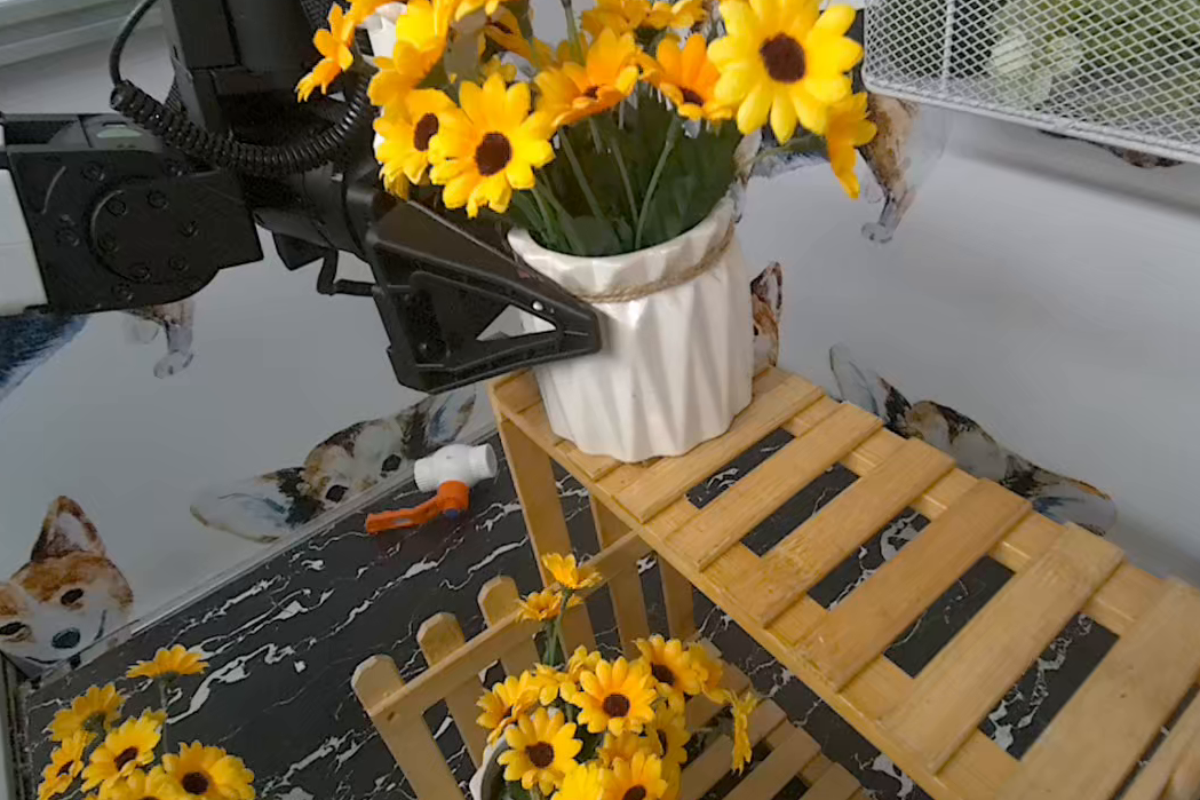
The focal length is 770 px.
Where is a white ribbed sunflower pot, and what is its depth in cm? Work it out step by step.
Location: (649, 347)
Edges: (632, 252), (671, 456)
Apparent size = √((671 - 632)² + (456 - 252)²) = 208 px
True size ≈ 7.6 cm
Depth = focal length · true size / apparent size = 770 · 7.6 / 208 = 28.1 cm
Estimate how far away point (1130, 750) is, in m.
0.196
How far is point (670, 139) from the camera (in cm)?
24.3
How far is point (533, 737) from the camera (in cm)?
35.3
